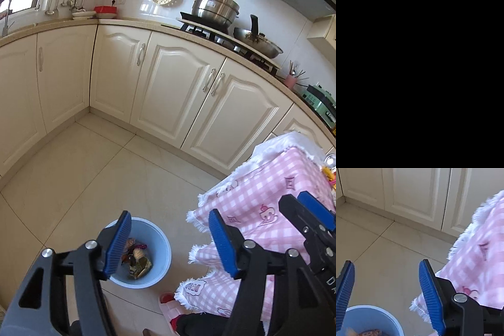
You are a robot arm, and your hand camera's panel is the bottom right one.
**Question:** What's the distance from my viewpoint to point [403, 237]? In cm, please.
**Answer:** Maybe 113.2cm.

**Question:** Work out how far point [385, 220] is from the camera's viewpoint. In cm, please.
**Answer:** It's roughly 122.5cm from the lens.

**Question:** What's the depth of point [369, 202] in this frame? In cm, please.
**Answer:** The depth is 118.4cm.

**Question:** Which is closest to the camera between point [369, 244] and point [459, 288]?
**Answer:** Point [459, 288] is closer to the camera.

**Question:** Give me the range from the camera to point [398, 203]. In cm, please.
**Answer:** 106.8cm.

